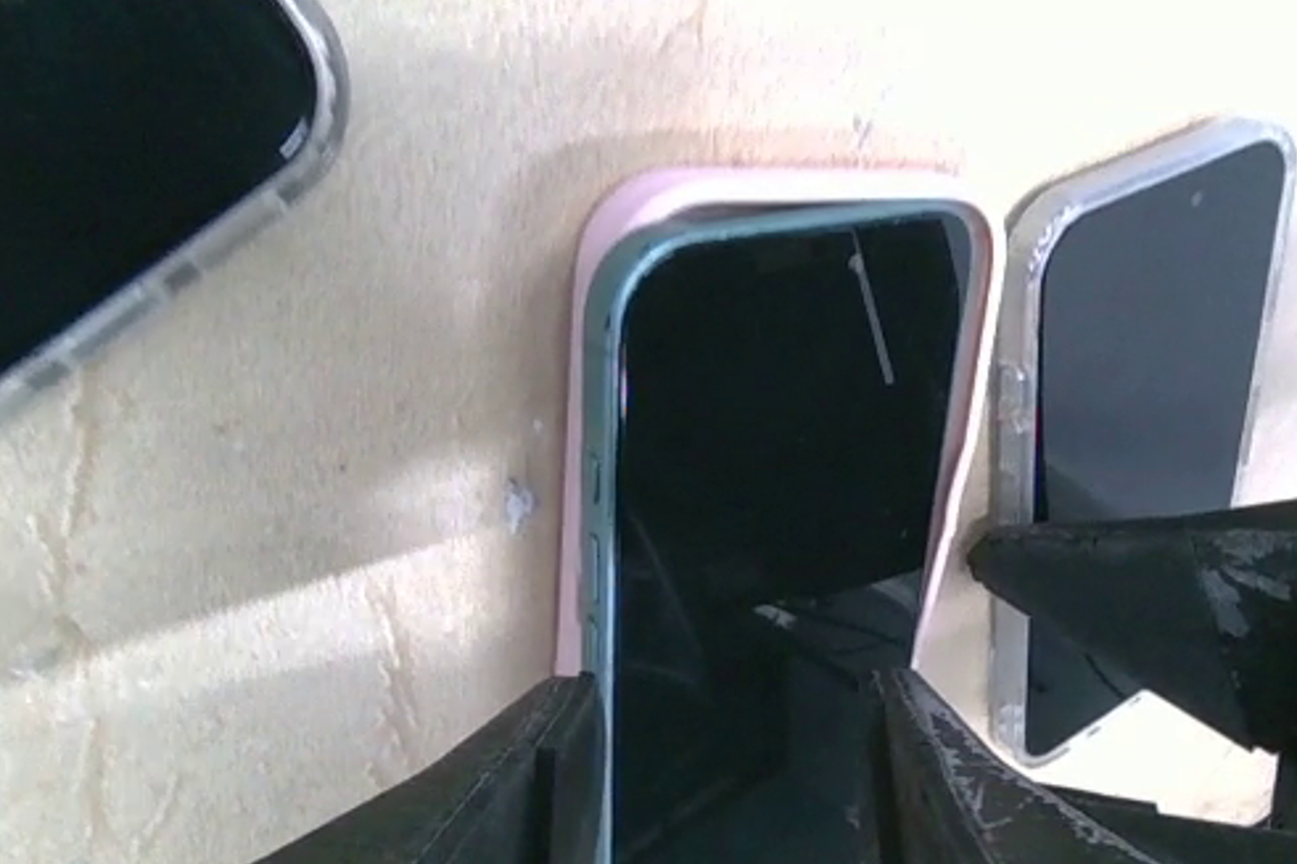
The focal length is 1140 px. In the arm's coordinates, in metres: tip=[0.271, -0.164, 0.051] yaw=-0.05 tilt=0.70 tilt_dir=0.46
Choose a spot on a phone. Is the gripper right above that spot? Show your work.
Phone: at (3, 93)
Spot straight below the gripper: (608, 577)
Error right in the picture: about -0.058 m
Error up in the picture: about 0.076 m
Picture right, in the arm's axes = (cos(yaw), sin(yaw)) = (cos(-0.05), sin(-0.05)) = (0.999, -0.050)
Picture up, in the arm's axes = (-sin(yaw), cos(yaw)) = (0.050, 0.999)
Move = error right * picture right + error up * picture up = -0.058 * (0.999, -0.050) + 0.076 * (0.050, 0.999) = (-0.054, 0.079) m
Goal = tip + move = (0.271, -0.164) + (-0.054, 0.079) = (0.217, -0.085) m
Length of the move = sqrt((-0.054)^2 + 0.079^2) = 0.096 m
Lined up (within 0.02 m)? 0.096 >= 0.02, so no
